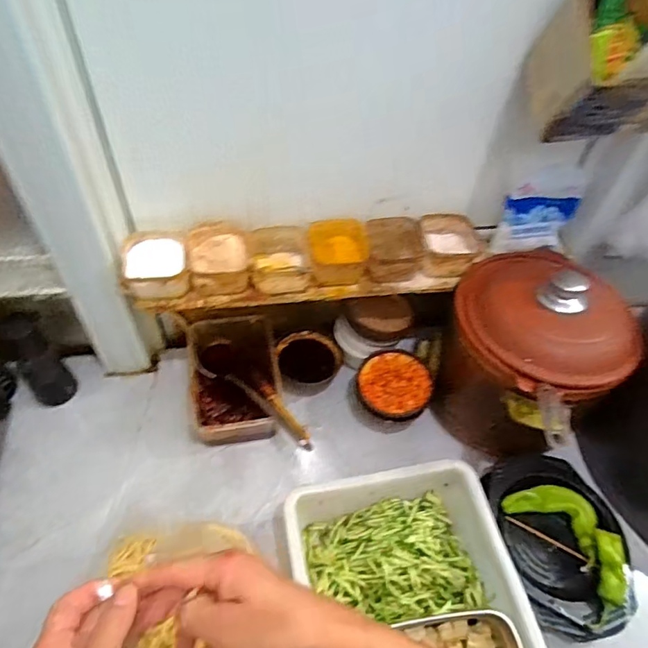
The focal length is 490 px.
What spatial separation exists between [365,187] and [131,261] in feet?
1.123

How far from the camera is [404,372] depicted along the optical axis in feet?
2.497

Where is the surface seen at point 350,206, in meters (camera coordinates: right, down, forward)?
(0.039, -0.174, 0.722)

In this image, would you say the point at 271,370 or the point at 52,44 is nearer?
the point at 52,44

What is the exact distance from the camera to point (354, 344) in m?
0.811

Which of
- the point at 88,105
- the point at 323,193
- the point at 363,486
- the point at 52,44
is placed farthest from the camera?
the point at 323,193

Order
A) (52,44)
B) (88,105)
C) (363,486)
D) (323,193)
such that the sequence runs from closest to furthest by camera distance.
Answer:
(52,44)
(88,105)
(363,486)
(323,193)

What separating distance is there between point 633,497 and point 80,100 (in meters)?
0.859

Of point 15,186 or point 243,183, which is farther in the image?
point 243,183

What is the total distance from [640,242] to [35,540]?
908mm

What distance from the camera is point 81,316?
681mm

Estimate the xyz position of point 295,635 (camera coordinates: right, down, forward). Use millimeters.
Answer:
(-19, 216, 339)

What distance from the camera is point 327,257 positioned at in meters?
0.666

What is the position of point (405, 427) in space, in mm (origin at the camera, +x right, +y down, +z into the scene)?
(130, 166, 781)

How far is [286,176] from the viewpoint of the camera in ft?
2.238

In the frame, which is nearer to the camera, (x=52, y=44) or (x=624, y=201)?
(x=52, y=44)

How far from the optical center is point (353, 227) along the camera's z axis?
690 millimetres

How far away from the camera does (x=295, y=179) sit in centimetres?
68.7

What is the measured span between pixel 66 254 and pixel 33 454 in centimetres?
31.3

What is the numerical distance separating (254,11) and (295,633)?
650mm

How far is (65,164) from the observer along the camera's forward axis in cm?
52.3

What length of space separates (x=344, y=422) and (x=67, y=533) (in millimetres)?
420

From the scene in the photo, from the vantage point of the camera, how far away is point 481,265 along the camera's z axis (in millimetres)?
698
